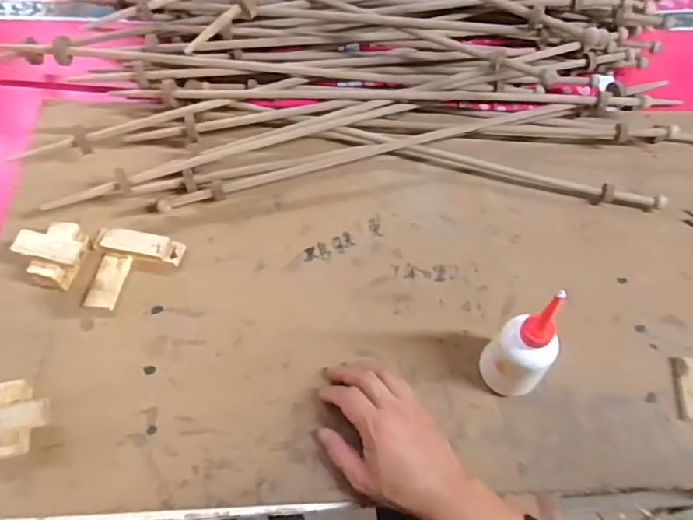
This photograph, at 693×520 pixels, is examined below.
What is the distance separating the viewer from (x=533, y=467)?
0.537 meters

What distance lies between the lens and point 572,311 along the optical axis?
60.8cm

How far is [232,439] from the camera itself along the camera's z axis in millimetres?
553

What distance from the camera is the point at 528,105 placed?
0.765 meters

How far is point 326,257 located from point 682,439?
1.379 ft

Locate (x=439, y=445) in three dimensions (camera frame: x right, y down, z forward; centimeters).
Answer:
(8.6, 17.2, 51.3)

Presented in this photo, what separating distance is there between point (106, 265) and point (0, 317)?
0.114m

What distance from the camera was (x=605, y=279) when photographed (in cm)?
62.8

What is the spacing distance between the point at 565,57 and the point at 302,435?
0.606m

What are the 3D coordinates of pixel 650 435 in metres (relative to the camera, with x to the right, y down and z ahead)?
(0.310, 0.179, 0.550)

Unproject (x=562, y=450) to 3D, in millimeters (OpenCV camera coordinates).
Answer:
(215, 189, 541)

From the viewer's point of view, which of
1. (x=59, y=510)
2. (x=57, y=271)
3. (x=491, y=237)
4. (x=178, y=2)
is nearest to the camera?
(x=59, y=510)

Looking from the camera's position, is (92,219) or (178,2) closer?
(92,219)

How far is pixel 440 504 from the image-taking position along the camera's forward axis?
18.87 inches

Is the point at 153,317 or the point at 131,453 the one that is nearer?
the point at 131,453

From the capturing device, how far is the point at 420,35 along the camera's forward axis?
2.294 ft

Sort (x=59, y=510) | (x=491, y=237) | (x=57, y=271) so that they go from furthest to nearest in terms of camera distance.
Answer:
(x=491, y=237) > (x=57, y=271) > (x=59, y=510)

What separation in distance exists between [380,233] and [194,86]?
308 mm

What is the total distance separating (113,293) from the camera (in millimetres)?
621

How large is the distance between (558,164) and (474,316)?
0.928 feet

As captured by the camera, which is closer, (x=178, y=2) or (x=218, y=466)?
(x=218, y=466)

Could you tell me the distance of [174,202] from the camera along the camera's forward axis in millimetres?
666

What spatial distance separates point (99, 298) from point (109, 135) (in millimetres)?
192
